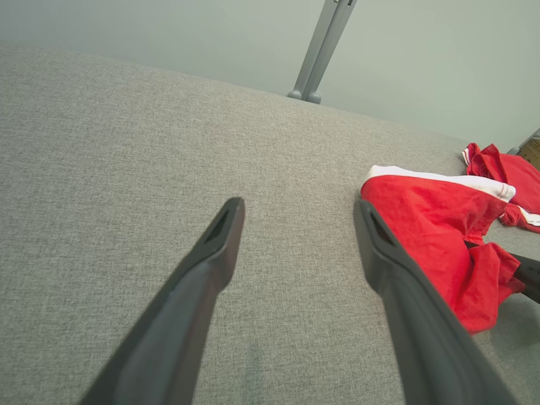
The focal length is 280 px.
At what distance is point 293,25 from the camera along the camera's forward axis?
578 millimetres

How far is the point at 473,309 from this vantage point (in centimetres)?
20.7

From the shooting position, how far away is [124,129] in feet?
0.836

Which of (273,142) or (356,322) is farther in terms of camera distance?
(273,142)

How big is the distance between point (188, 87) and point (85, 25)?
34.7 centimetres

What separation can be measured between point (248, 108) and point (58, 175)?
8.25 inches

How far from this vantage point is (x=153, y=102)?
29.2 cm

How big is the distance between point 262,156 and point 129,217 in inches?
5.37

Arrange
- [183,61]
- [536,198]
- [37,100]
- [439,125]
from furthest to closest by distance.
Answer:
[439,125] > [183,61] > [536,198] > [37,100]

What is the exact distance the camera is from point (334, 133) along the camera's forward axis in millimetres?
361

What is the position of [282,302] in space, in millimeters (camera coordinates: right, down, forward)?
(9, 72, 198)

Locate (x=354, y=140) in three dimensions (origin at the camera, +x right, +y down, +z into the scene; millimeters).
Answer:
(114, -85, 363)

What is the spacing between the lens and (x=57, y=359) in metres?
0.148

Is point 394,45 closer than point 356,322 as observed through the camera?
No

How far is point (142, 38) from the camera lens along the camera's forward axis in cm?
54.8

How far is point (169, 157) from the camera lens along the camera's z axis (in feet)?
0.810

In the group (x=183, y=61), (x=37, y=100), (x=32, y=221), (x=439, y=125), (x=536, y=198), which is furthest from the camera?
(x=439, y=125)

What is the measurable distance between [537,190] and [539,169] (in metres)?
0.763

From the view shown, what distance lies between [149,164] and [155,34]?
0.455 m

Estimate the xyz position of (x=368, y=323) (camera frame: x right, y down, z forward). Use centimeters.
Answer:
(7.5, 9.3, 20.6)

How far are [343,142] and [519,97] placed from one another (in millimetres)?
792

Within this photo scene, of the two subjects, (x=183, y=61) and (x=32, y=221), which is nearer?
(x=32, y=221)

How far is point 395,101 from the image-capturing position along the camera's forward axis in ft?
2.341
